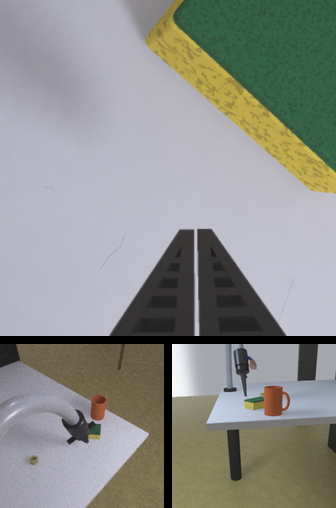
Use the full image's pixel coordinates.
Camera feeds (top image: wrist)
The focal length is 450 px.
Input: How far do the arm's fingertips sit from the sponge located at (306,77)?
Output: Around 6.8 cm to the sponge located at (306,77).
